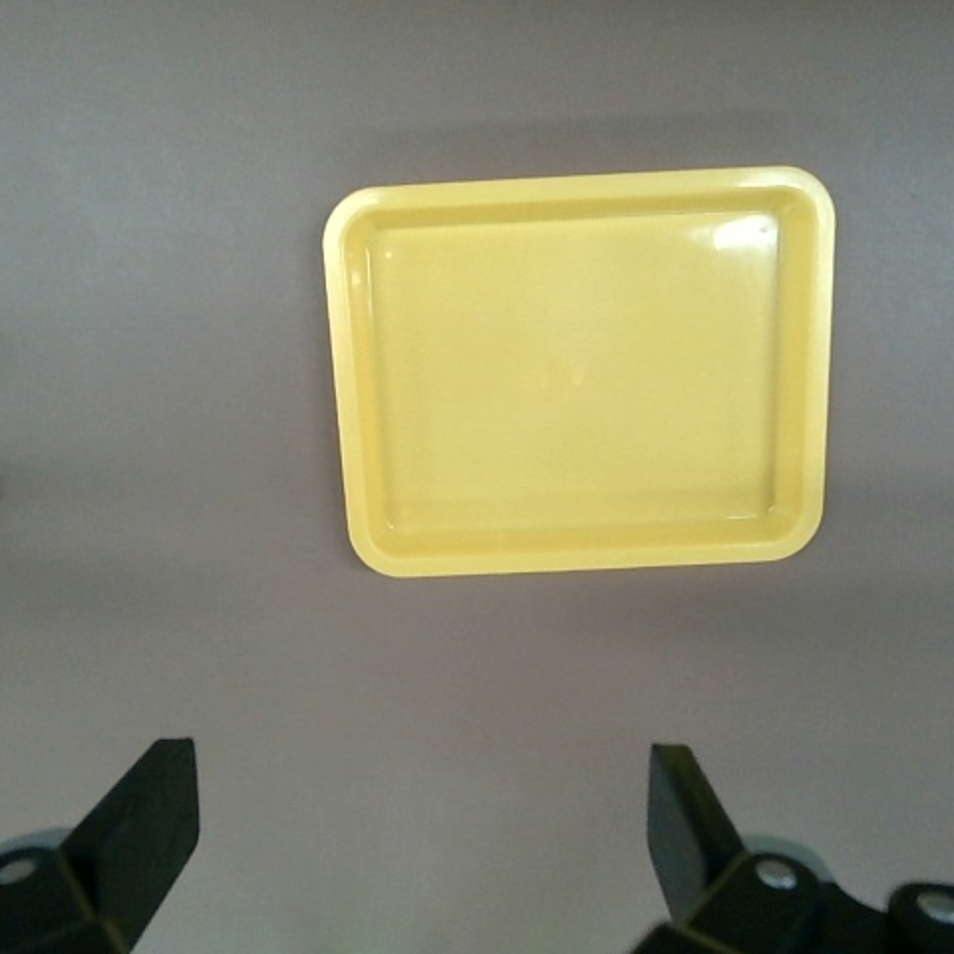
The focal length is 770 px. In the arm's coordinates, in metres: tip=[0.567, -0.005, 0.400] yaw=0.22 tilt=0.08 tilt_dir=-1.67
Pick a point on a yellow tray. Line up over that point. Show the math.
Yellow tray: pixel (581, 358)
Going straight down, the gripper lands at: (474, 458)
Offset right in the image ≈ 0.076 m
Offset up in the image ≈ 0.071 m
Image right, in the arm's axes = (cos(yaw), sin(yaw)) = (cos(0.22), sin(0.22)) = (0.976, 0.218)
Image up, in the arm's axes = (-sin(yaw), cos(yaw)) = (-0.218, 0.976)
Move = offset right * image right + offset up * image up = 0.076 * (0.976, 0.218) + 0.071 * (-0.218, 0.976) = (0.059, 0.086) m
Goal = tip + move = (0.567, -0.005) + (0.059, 0.086) = (0.626, 0.081) m
Distance to move = sqrt(0.059^2 + 0.086^2) = 0.104 m
Already lined up (within 0.02 m)? 0.104 >= 0.02, so no
